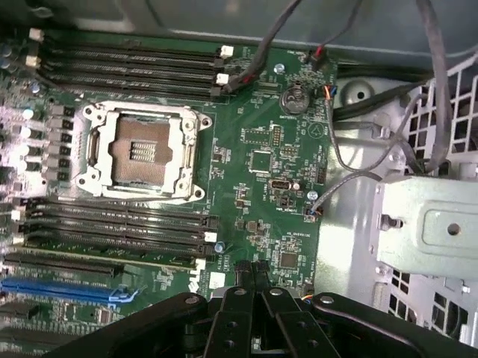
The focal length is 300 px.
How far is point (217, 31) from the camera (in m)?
0.219
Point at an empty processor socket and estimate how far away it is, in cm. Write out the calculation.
Pixel: (141, 152)
Edges: (89, 147), (195, 156)
Apparent size = sqrt((195 - 89)^2 + (156 - 147)^2) = 106 px
Actual size: about 8.4 cm
Distance = focal length * actual size / apparent size = 300 * 8.4 / 106 = 23.8 cm
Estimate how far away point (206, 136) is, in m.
0.230
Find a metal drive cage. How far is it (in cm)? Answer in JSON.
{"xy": [426, 224], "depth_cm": 14.5}
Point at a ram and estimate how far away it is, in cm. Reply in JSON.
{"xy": [112, 251], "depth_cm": 22.8}
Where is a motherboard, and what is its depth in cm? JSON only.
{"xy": [261, 163], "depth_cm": 22.9}
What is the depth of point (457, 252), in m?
0.145
